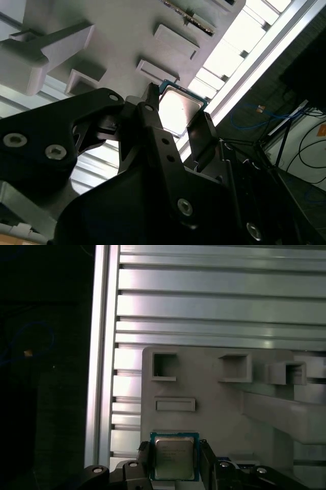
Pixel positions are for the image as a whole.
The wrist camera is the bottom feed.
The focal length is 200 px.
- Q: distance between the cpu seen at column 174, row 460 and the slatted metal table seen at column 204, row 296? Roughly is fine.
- 24 centimeters
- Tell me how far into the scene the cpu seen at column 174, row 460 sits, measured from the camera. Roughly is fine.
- 15 centimeters
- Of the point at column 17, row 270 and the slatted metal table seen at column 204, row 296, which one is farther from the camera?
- the point at column 17, row 270
